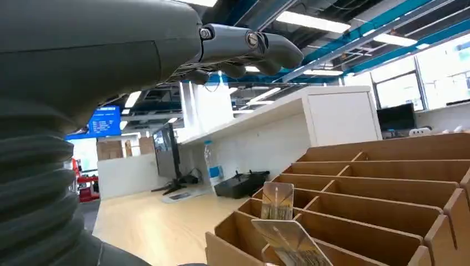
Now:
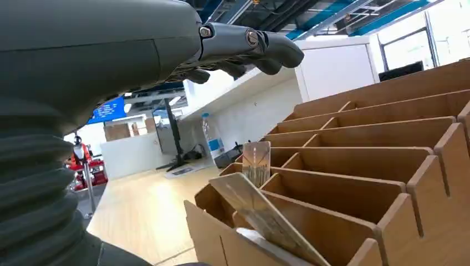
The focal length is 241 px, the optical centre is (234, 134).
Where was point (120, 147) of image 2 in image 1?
[116, 166]
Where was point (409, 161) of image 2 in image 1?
[423, 217]
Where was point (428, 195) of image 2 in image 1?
[441, 249]
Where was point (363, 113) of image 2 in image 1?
[375, 166]
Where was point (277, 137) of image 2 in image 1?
[294, 178]
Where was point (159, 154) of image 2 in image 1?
[156, 176]
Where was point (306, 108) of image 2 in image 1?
[319, 152]
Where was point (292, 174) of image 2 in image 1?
[315, 216]
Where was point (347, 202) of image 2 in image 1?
[369, 247]
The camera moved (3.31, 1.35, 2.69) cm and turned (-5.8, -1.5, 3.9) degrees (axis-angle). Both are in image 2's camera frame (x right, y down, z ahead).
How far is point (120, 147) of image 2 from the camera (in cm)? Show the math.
Same point in image 1: (116, 166)
Lens distortion: small
Corrected for the turn = (116, 166) rotated by (5.8, 1.5, -3.9) degrees = (126, 149)
Shift in x = 126 - 120 = 6 px, too small to triangulate
Depth by eye ≈ 153.7 cm
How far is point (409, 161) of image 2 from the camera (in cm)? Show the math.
Same point in image 1: (423, 217)
Lens distortion: small
Corrected for the turn = (423, 217) rotated by (5.8, 1.5, -3.9) degrees = (433, 179)
Shift in x = 433 - 409 = 24 px
Pixels from centre = 433 - 234 = 199 px
Depth = (focal length * move right - pixels from centre * move ahead) / shift = (241 * 3.31 - 199 * 2.69) / 24 = (797.71 - 535.31) / 24 = 262.4 / 24 = 10.9 cm
